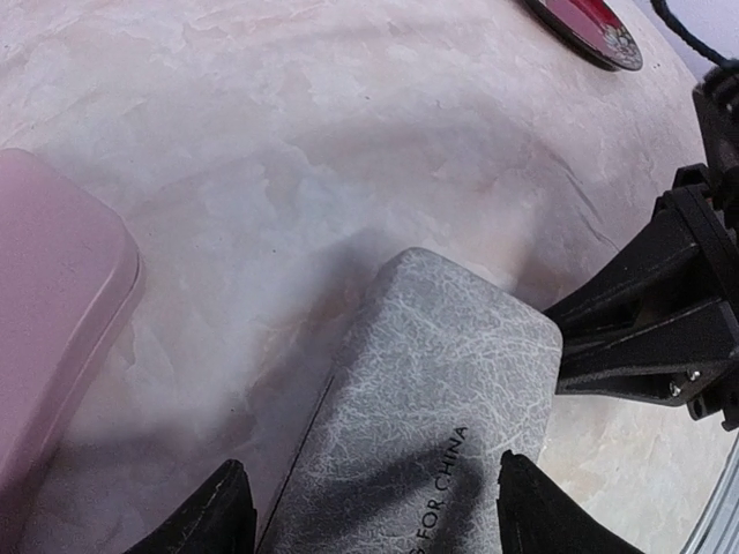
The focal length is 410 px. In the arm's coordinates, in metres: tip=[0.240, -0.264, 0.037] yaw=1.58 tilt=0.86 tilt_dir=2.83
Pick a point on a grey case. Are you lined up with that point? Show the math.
Grey case: pixel (442, 383)
Where the gripper would land if it went straight down: (375, 479)
Gap right in the picture ≈ 0.018 m
Gap up in the picture ≈ 0.024 m
Picture right, in the arm's axes = (cos(yaw), sin(yaw)) = (cos(1.58), sin(1.58)) = (-0.009, 1.000)
Picture up, in the arm's axes = (-sin(yaw), cos(yaw)) = (-1.000, -0.009)
Move = gap right * picture right + gap up * picture up = 0.018 * (-0.009, 1.000) + 0.024 * (-1.000, -0.009) = (-0.024, 0.018) m
Target = tip + move = (0.240, -0.264) + (-0.024, 0.018) = (0.216, -0.246) m
Distance to move = sqrt((-0.024)^2 + 0.018^2) = 0.030 m
Lined up (within 0.02 m)? 0.030 >= 0.02, so no
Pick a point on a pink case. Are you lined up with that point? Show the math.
Pink case: pixel (71, 266)
Where the gripper would land if it went straight down: (375, 479)
Gap right in the picture ≈ -0.081 m
Gap up in the picture ≈ 0.049 m
Picture right, in the arm's axes = (cos(yaw), sin(yaw)) = (cos(1.58), sin(1.58)) = (-0.009, 1.000)
Picture up, in the arm's axes = (-sin(yaw), cos(yaw)) = (-1.000, -0.009)
Move = gap right * picture right + gap up * picture up = -0.081 * (-0.009, 1.000) + 0.049 * (-1.000, -0.009) = (-0.048, -0.081) m
Target = tip + move = (0.240, -0.264) + (-0.048, -0.081) = (0.192, -0.345) m
Distance to move = sqrt((-0.048)^2 + (-0.081)^2) = 0.094 m
Lined up (within 0.02 m)? 0.094 >= 0.02, so no
